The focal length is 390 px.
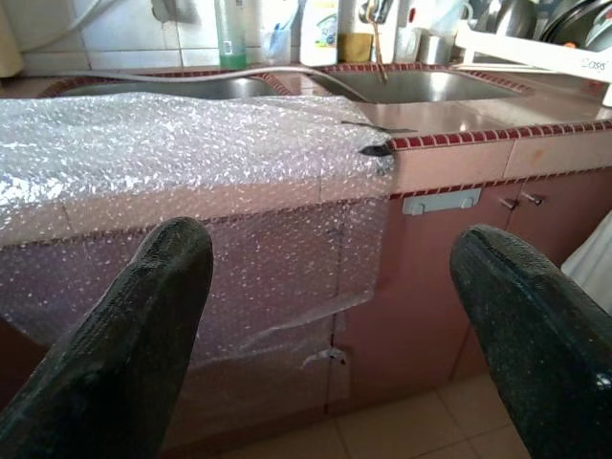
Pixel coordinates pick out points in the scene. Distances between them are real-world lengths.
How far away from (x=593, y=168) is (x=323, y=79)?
55.7 cm

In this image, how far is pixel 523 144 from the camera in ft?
1.795

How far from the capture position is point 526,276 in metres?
0.074

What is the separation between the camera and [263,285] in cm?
54.3

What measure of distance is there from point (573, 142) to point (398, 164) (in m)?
0.299

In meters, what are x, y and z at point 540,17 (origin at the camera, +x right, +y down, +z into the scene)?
(0.522, -0.469, 0.852)

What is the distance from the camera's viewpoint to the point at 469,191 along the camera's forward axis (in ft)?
2.071

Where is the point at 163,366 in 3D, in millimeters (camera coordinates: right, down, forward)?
(-27, 26, 71)

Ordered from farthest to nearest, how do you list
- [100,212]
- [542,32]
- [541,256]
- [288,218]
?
[542,32] > [288,218] > [100,212] > [541,256]

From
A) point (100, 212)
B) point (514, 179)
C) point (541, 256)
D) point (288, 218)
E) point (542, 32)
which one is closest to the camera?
point (541, 256)

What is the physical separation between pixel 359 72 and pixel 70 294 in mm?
763

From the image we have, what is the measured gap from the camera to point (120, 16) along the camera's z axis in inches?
31.65

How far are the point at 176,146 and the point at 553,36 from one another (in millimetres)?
824

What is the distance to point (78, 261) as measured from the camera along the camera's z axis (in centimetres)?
43.8

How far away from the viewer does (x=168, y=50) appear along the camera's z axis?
2.831ft

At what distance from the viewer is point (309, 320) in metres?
0.620

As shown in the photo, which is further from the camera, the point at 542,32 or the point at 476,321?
the point at 542,32

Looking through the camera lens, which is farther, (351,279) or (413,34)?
(413,34)

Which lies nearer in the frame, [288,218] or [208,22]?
[288,218]

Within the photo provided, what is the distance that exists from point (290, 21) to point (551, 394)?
91.3 cm

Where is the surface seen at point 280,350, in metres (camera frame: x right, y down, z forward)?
(-0.049, 0.221, 0.691)

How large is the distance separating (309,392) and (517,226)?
0.536 metres

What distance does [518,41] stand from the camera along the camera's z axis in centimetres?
78.0
